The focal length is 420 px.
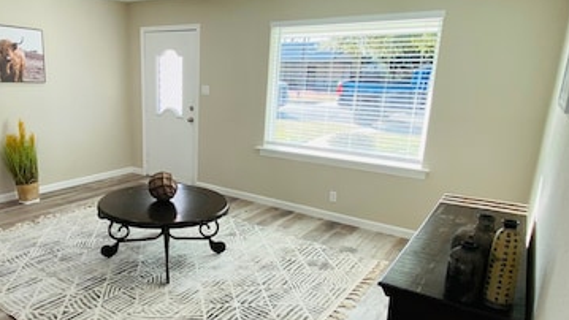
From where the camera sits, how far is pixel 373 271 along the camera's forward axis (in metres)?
3.43

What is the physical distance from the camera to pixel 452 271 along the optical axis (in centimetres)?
158

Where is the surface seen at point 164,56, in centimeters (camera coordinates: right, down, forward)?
(-160, -135, 539)

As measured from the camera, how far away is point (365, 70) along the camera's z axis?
417 centimetres

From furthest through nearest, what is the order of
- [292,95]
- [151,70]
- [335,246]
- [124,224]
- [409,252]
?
[151,70] → [292,95] → [335,246] → [124,224] → [409,252]

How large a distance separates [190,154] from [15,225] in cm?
231

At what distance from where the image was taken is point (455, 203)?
288cm

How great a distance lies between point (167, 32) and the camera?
5.26m

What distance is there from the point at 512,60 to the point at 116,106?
448 cm

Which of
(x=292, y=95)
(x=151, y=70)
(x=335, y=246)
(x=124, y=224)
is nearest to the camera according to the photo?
(x=124, y=224)

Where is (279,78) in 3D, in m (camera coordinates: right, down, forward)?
(-0.09, -0.87, 4.65)

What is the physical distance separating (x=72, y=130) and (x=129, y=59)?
132 cm

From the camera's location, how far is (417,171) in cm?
403

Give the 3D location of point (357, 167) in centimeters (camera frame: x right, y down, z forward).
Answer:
(67, 8, 430)

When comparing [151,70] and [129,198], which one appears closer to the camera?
[129,198]

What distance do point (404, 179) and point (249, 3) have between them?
2430mm

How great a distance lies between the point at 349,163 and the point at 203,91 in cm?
200

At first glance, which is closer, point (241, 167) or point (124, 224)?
point (124, 224)

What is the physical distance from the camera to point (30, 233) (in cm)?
350

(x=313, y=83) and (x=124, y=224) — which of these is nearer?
(x=124, y=224)

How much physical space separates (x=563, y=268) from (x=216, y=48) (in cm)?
437

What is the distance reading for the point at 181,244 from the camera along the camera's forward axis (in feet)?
11.7

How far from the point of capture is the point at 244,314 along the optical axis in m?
2.65
